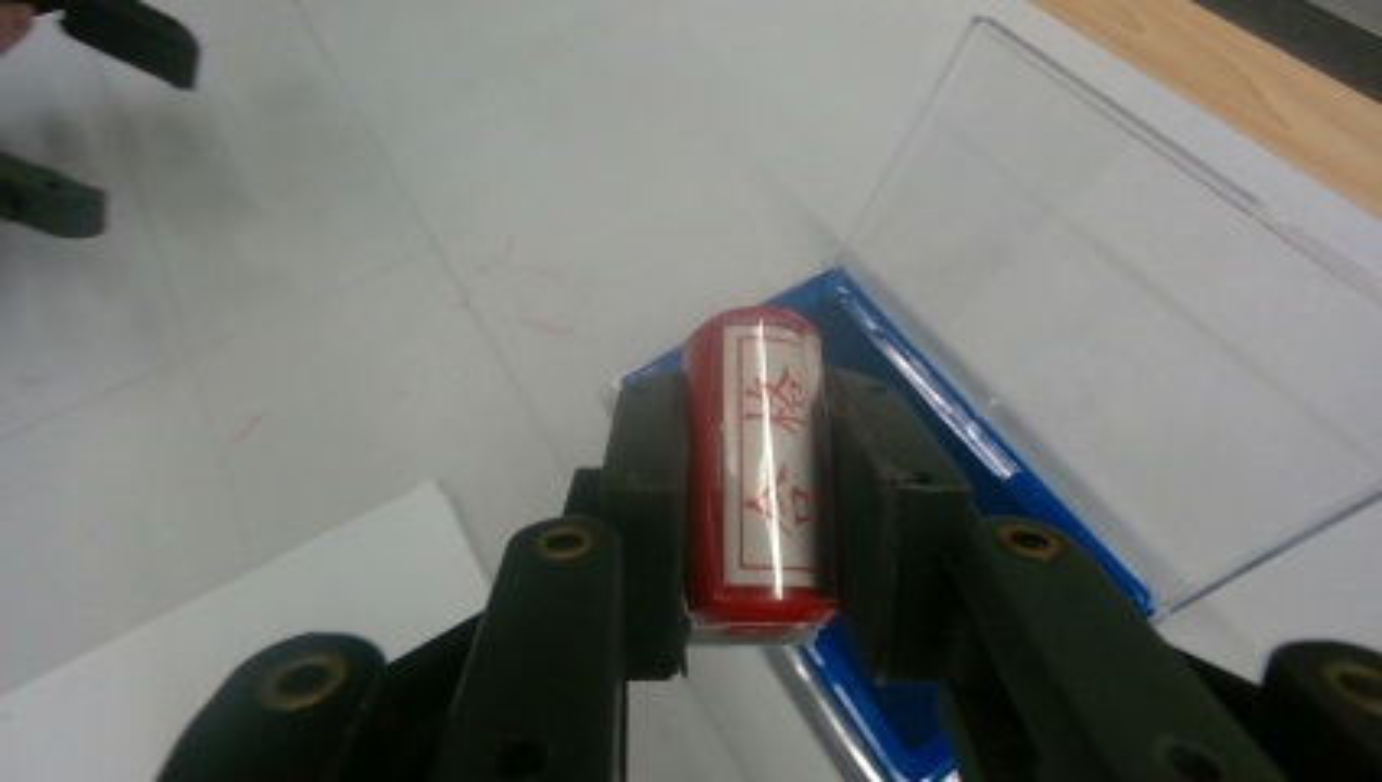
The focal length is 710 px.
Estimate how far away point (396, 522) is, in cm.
20.9
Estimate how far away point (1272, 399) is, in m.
0.223
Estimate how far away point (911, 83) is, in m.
0.307
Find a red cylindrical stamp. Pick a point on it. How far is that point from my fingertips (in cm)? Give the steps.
Where the fingertips would meet: pixel (745, 431), depth ≈ 11.2 cm
Red cylindrical stamp: pixel (761, 575), depth ≈ 8.5 cm
Ahead = object depth - fingertip depth = 8.5 - 11.2 = -2.7 cm
Right of the fingertips ≈ 0.0 cm
Down from the fingertips ≈ 1.6 cm
Distance = sqrt(ahead^2 + right^2 + down^2) = sqrt((-2.7)^2 + 0.0^2 + 1.6^2) = 3.1 cm
